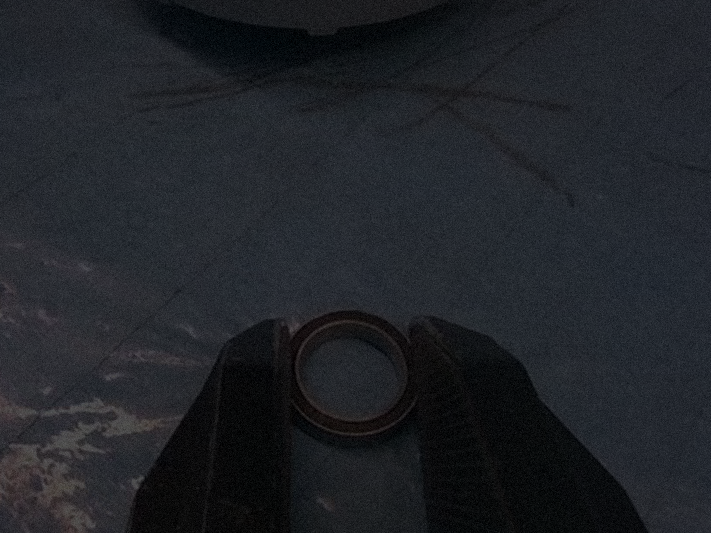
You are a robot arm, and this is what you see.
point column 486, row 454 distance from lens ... 71 mm
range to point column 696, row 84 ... 154 mm
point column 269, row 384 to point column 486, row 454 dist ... 24 mm
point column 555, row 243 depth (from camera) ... 125 mm
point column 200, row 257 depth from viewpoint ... 115 mm
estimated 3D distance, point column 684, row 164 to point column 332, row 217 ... 70 mm
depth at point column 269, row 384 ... 76 mm
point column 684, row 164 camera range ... 140 mm
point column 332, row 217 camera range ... 123 mm
